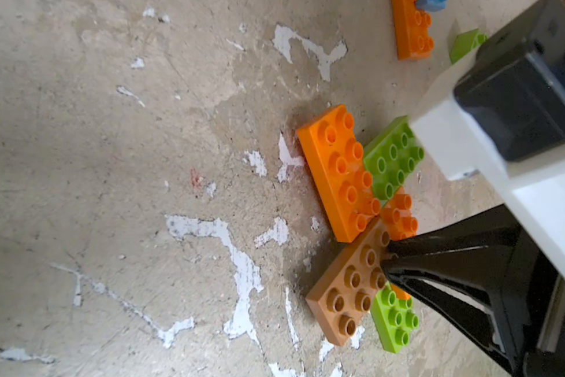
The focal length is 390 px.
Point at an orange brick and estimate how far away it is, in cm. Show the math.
Location: (333, 150)
Edges: (321, 116), (361, 232)
Span in pixels = sqrt((361 - 321)^2 + (232 - 116)^2) = 123 px
True span ≈ 6.3 cm
Distance from the camera = focal length * true span / span in pixels = 390 * 6.3 / 123 = 20.0 cm
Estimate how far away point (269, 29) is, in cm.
19.5
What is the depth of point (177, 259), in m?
0.16
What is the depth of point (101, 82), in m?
0.14
